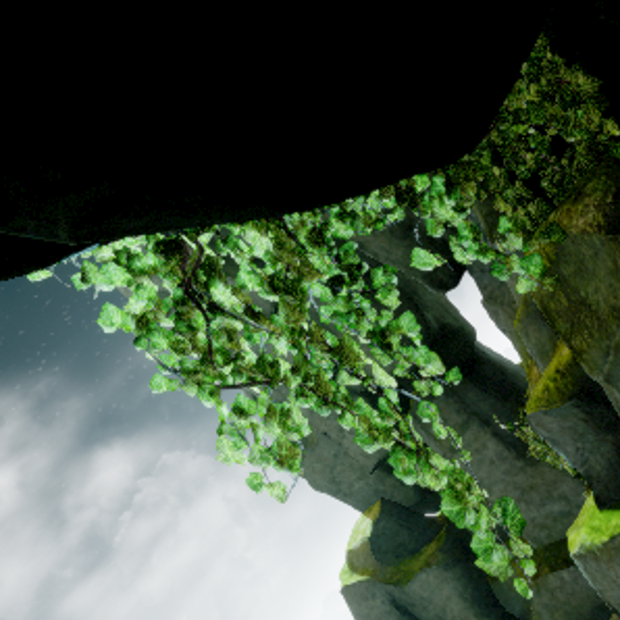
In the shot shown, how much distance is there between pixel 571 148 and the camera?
531 centimetres

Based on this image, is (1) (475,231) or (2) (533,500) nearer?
(1) (475,231)

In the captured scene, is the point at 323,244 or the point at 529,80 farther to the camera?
the point at 529,80

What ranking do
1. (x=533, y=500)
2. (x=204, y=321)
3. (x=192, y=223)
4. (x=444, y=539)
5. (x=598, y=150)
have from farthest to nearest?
(x=444, y=539)
(x=533, y=500)
(x=598, y=150)
(x=204, y=321)
(x=192, y=223)

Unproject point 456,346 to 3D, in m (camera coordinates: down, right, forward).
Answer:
(0.99, 4.00, 17.69)

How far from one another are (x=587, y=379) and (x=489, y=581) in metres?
14.2

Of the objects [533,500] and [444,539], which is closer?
[533,500]

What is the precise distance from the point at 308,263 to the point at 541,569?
13628mm

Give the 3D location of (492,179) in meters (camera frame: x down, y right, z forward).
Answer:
(-0.94, 1.32, 4.68)

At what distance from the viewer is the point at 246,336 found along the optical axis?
13.3 feet

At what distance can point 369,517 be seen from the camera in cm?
2026

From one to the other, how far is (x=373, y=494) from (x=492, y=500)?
16.3 feet

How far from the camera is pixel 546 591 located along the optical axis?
14.9 meters

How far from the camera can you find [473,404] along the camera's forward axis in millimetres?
16707

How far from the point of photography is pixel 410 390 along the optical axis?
18.6 meters

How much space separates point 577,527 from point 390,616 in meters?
13.9

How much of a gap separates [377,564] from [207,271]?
17.0 m

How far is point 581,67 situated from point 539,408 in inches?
113

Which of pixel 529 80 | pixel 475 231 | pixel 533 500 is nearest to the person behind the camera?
pixel 475 231

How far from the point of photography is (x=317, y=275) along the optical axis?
4.39 metres

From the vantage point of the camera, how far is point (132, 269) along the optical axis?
3.90 meters

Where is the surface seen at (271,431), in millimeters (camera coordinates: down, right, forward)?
(668, -196, 3737)

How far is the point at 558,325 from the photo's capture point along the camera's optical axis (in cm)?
492
